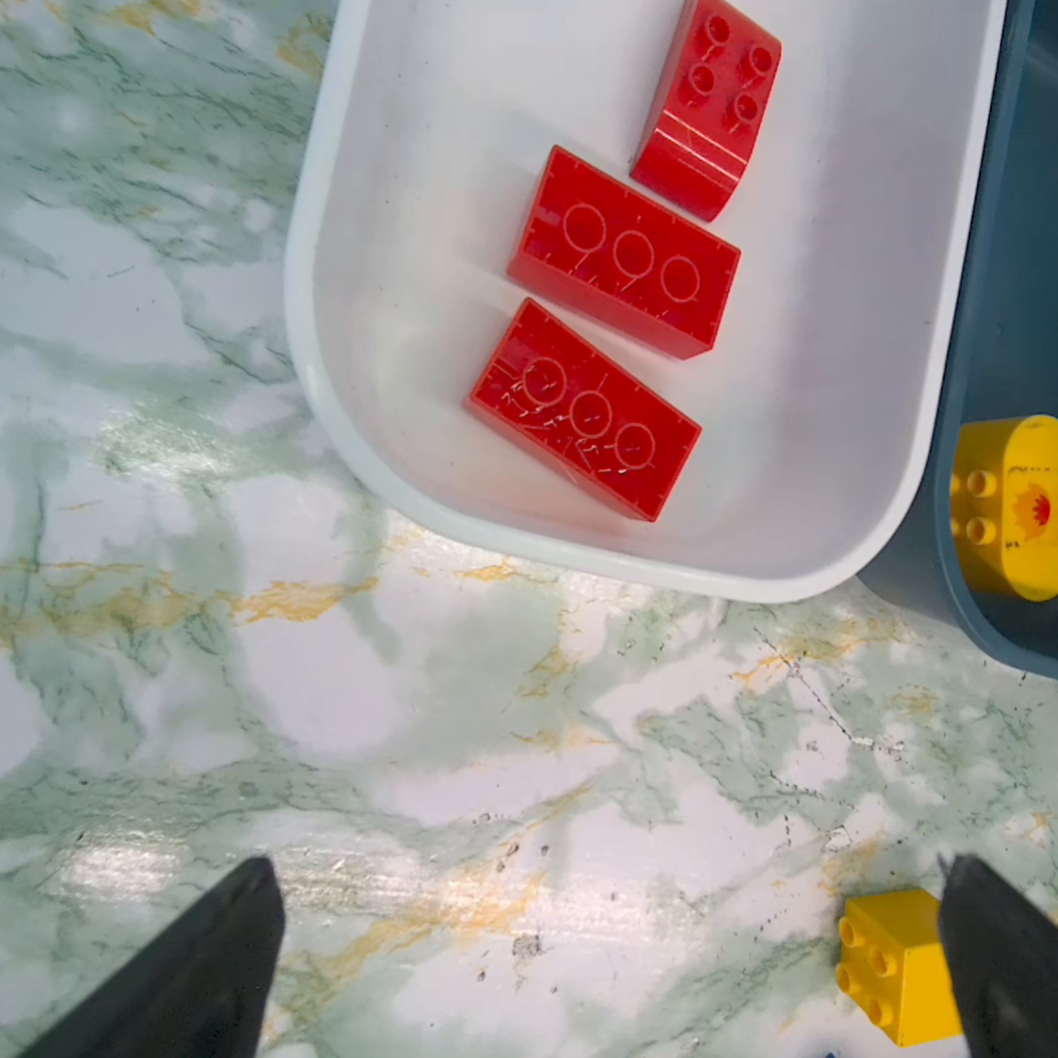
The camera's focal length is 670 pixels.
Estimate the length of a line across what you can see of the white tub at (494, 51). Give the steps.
True size ≈ 16.5 cm
Opposite edges: (302, 177), (956, 288)
Apparent size = √((956 - 302)² + (288 - 177)²) = 663 px
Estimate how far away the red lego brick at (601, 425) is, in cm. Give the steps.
True size ≈ 6.4 cm
Opposite edges: (495, 351), (677, 477)
Apparent size = √((677 - 495)² + (477 - 351)²) = 221 px
Distance from the camera = focal length × true size / apparent size = 670 × 6.4 / 221 = 19.4 cm
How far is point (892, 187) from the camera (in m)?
0.213
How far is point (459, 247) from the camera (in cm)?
20.4
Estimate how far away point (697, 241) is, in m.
0.205
